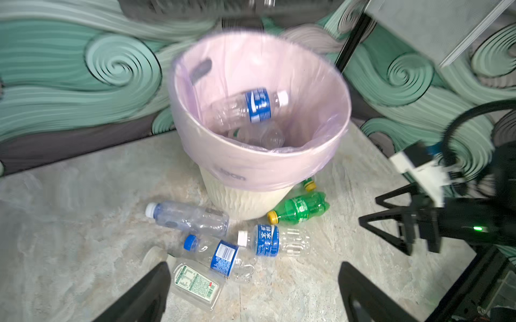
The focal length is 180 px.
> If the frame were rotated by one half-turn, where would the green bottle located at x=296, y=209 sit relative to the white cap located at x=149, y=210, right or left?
left
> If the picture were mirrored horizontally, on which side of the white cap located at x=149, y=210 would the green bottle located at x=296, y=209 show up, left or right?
left
